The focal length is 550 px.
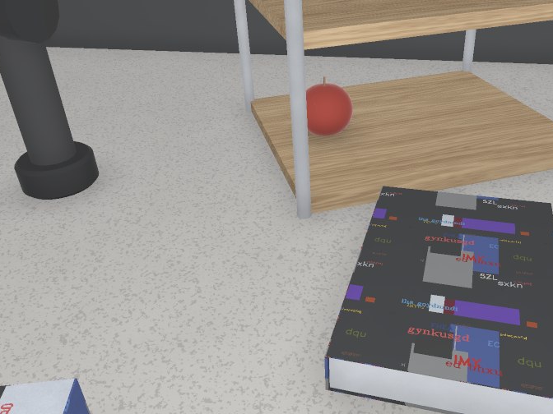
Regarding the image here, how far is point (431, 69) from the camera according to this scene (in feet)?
2.983

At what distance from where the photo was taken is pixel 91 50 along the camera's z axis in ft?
3.697

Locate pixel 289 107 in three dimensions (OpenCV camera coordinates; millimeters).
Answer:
(18, -138, 765)

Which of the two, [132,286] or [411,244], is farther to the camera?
[132,286]

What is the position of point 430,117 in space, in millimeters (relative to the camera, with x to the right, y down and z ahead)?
(199, -116, 706)

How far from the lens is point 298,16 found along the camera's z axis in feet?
1.474

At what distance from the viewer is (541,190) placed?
56.5cm

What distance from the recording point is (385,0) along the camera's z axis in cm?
54.6

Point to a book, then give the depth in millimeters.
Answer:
[457,309], 380 millimeters

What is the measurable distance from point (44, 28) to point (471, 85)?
22.15 inches

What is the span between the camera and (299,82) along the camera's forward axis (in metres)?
0.478

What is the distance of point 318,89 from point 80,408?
1.462ft

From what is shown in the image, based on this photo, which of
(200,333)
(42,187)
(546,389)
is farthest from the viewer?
(42,187)

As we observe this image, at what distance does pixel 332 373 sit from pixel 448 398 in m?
0.076

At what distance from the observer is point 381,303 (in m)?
0.392

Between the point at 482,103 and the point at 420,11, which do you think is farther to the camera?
the point at 482,103

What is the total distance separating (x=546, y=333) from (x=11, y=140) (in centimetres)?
69.4

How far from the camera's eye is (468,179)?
58.2cm
